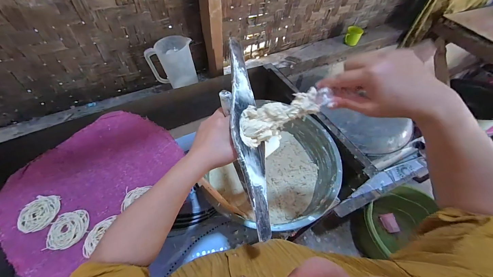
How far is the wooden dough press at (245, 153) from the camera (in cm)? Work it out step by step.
Opposite edges: (235, 38), (260, 241)
Real size ~ 30.0 cm
Size in pixels = sqrt((260 - 235)**2 + (241 - 38)**2) = 205 px
Focal length ~ 210 px
Distance from the camera = focal length * real size / size in pixels = 210 * 30.0 / 205 = 30.7 cm
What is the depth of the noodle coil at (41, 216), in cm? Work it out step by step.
Opposite edges: (18, 229), (60, 196)
Real size ~ 11.1 cm
Size in pixels = sqrt((60 - 18)**2 + (229 - 196)**2) = 53 px
Distance from the camera = focal length * real size / size in pixels = 210 * 11.1 / 53 = 44.0 cm
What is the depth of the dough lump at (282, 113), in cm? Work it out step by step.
Opposite edges: (239, 131), (324, 103)
Real size ~ 12.9 cm
Size in pixels = sqrt((324 - 239)**2 + (131 - 103)**2) = 89 px
Distance from the camera = focal length * real size / size in pixels = 210 * 12.9 / 89 = 30.4 cm
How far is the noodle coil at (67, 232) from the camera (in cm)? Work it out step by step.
Opposite edges: (83, 209), (51, 250)
Real size ~ 10.4 cm
Size in pixels = sqrt((83 - 51)**2 + (250 - 209)**2) = 52 px
Distance from the camera = focal length * real size / size in pixels = 210 * 10.4 / 52 = 42.0 cm
